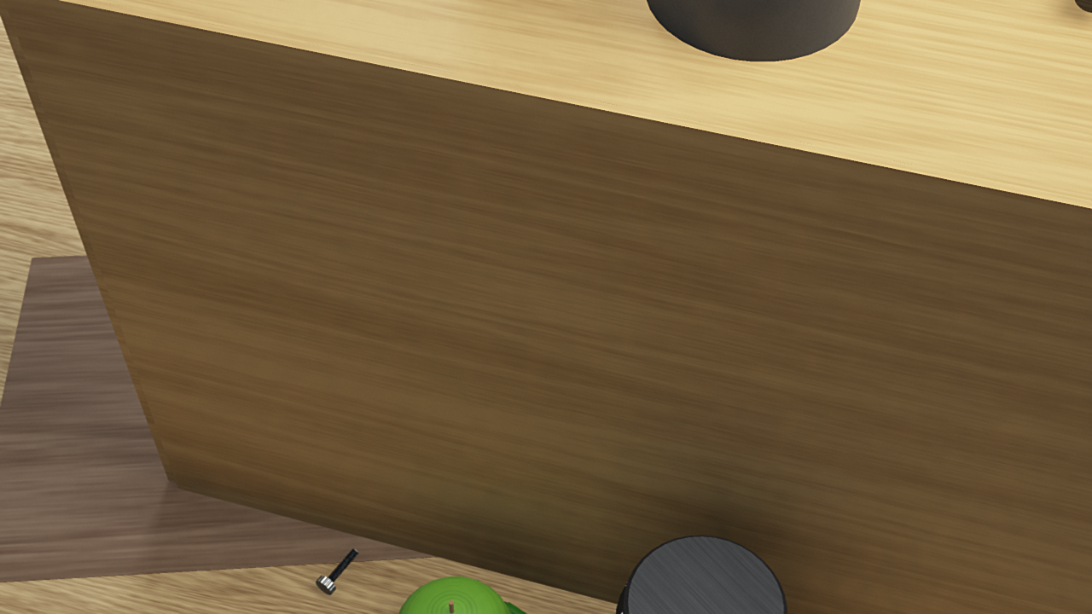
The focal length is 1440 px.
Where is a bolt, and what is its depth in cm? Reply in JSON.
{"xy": [329, 582], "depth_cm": 82.8}
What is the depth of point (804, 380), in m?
0.631
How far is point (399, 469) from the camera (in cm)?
78.8
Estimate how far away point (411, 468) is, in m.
0.783
